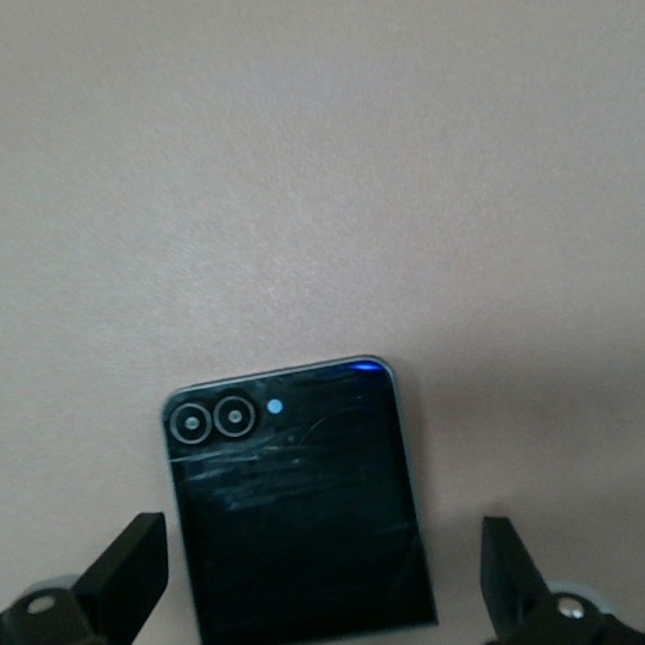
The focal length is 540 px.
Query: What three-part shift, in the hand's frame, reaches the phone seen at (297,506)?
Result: 0.4 inches to the left, 0.3 inches up, 0.1 inches back
